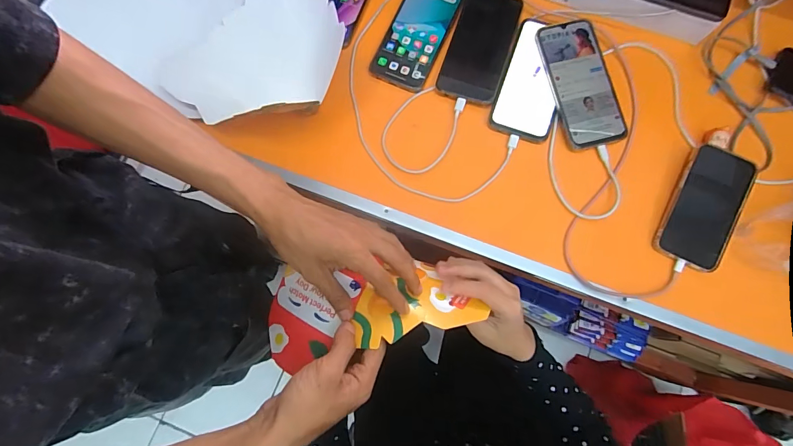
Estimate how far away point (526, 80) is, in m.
0.50
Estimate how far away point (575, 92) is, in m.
0.50
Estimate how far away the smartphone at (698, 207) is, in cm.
46.4
